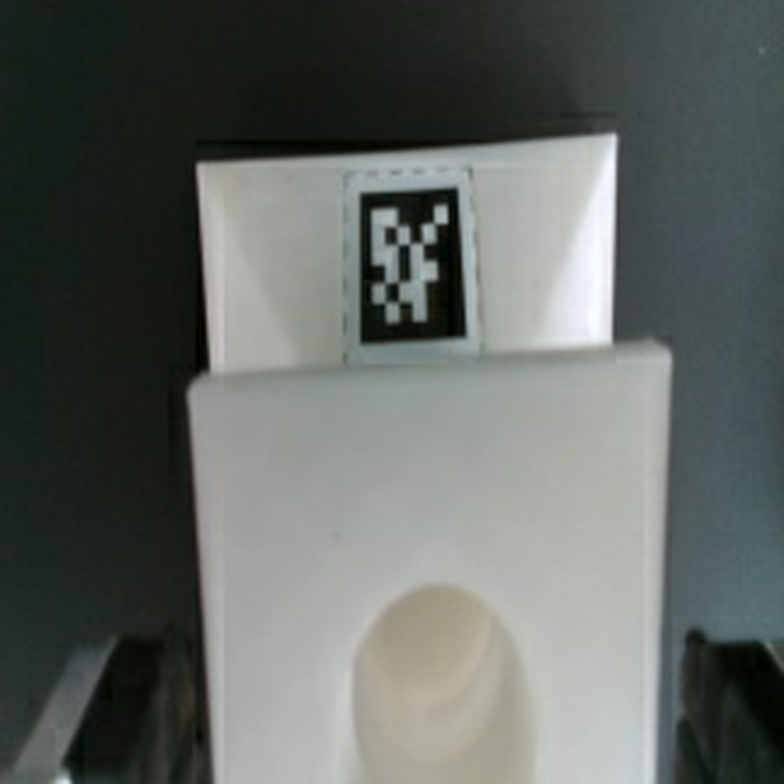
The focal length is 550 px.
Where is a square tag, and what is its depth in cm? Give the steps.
Position in the image: (411, 239)
Edge pixels: (348, 266), (474, 266)
Span in pixels = 474 - 348 = 126 px
Physical span ≈ 2.5 cm
Distance = focal length * physical span / span in pixels = 550 * 2.5 / 126 = 10.9 cm
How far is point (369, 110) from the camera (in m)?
0.12
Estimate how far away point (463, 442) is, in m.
0.07
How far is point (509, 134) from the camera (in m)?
0.12
